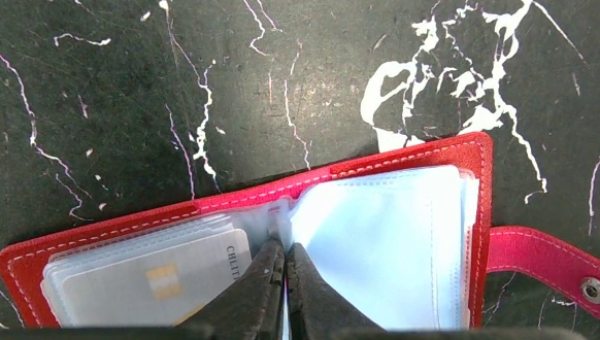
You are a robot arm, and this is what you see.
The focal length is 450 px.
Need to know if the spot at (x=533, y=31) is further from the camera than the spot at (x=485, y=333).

Yes

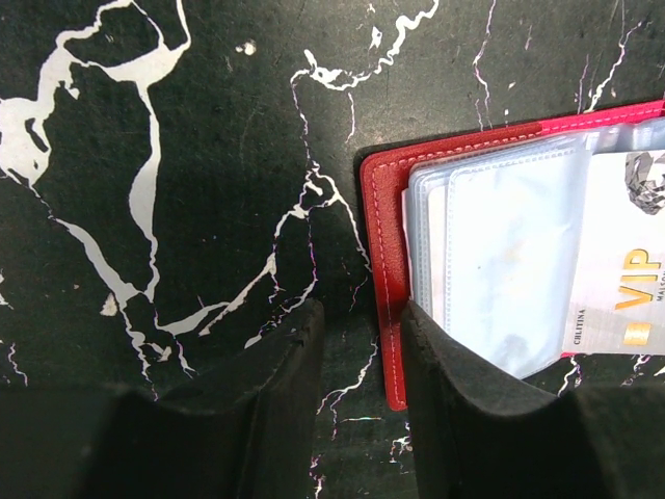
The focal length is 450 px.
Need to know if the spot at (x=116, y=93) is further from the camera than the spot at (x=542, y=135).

No

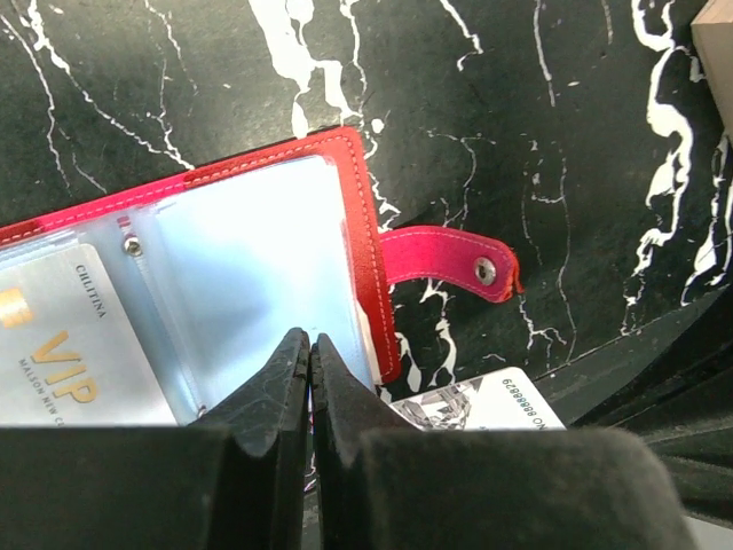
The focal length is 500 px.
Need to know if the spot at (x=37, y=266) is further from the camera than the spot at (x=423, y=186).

No

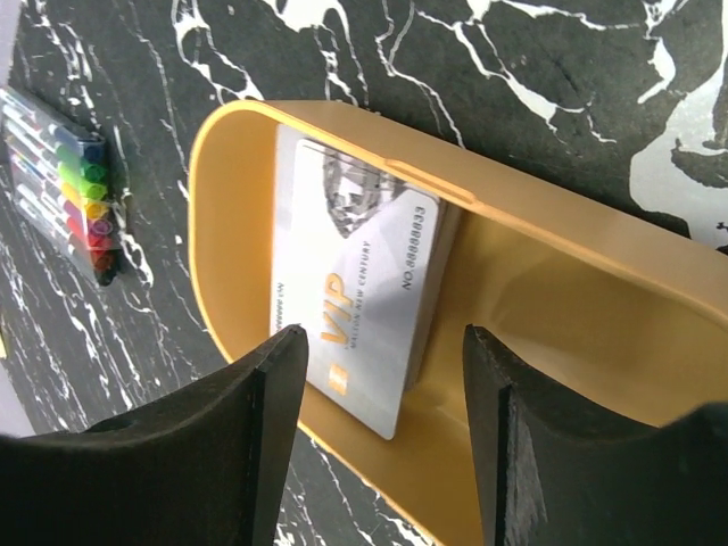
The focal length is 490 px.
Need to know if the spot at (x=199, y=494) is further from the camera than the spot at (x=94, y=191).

No

